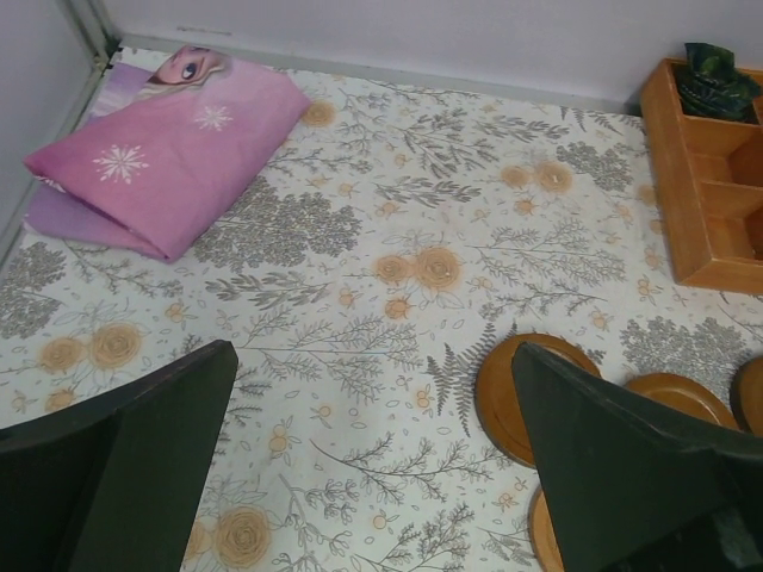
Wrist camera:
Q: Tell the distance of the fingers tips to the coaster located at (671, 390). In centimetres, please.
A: approximately 33.9 centimetres
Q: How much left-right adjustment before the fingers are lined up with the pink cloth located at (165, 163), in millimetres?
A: left 186 millimetres
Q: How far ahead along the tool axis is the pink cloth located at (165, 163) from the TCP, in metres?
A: approximately 0.261 metres
